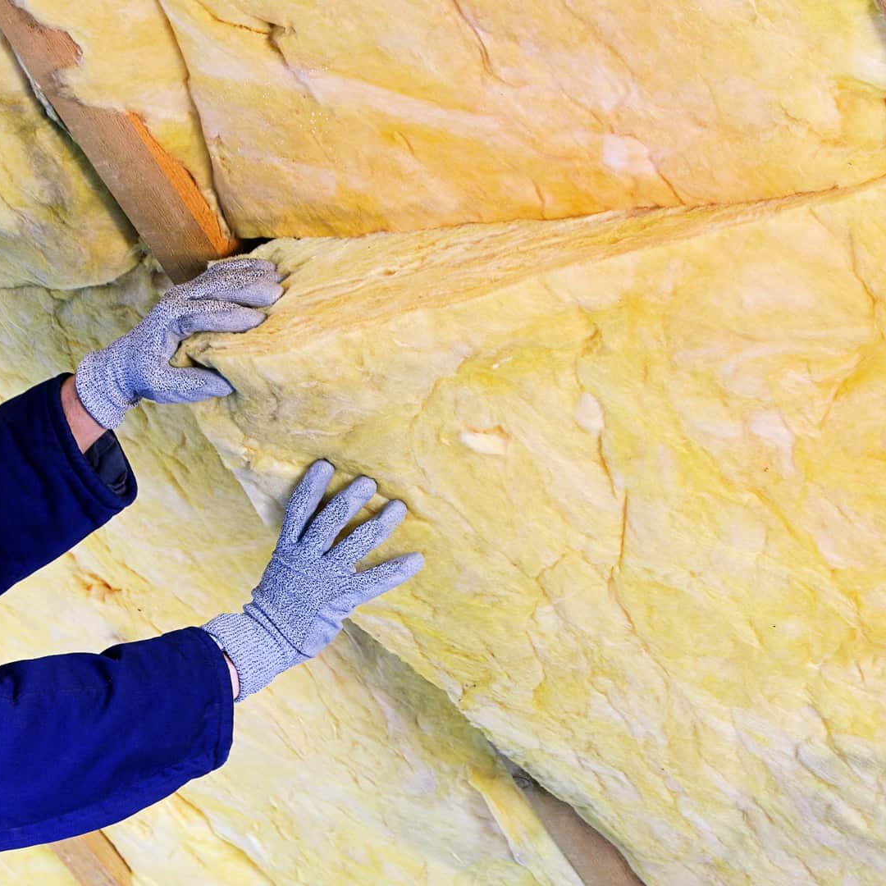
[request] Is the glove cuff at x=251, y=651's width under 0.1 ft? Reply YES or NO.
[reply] NO.
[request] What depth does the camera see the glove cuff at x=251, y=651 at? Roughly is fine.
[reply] 5 ft.
